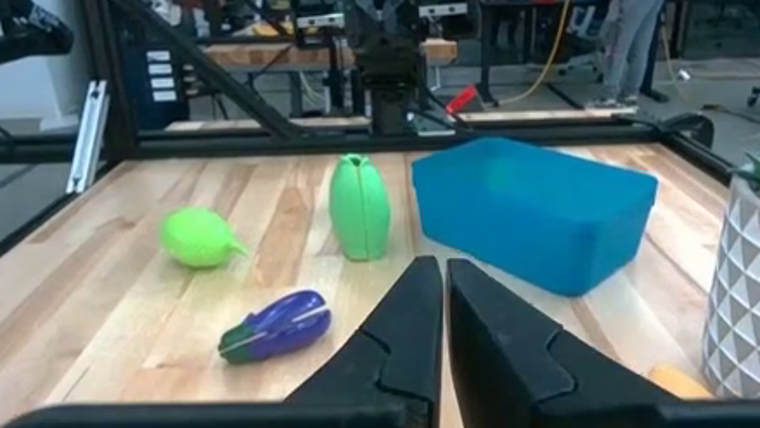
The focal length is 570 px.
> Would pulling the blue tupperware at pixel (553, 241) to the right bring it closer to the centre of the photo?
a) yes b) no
b
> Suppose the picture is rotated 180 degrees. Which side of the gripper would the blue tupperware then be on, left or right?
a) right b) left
b
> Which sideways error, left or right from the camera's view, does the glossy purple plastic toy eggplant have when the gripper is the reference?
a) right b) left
b
